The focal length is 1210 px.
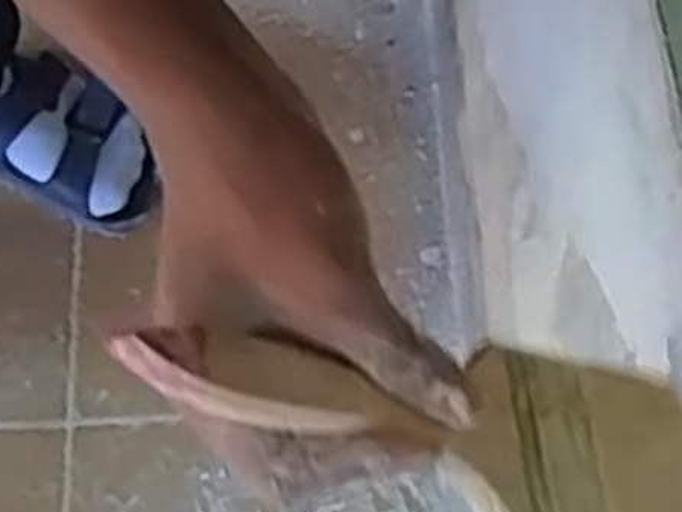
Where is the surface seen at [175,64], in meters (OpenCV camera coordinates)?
(-0.046, -0.054, 0.334)

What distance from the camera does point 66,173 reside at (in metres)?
0.920

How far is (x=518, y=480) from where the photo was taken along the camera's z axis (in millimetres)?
353

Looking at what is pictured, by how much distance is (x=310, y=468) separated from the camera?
336mm

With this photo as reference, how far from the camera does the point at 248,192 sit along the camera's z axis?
0.331 meters

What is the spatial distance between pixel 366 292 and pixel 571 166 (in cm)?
30.2

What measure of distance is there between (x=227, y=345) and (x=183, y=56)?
3.18 inches

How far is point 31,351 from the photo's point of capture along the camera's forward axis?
89.9 cm

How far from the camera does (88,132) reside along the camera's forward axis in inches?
36.75

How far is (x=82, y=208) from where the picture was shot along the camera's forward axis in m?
0.921

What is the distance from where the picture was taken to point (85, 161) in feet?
3.038

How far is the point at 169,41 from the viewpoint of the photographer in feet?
1.098

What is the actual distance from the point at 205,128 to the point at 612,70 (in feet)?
0.882

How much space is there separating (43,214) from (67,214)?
2.2 cm

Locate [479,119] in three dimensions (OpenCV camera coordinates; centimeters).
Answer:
(9.5, -9.5, 83.4)

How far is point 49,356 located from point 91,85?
8.46 inches

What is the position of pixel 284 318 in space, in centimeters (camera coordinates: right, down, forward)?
(-1.6, 1.7, 33.4)
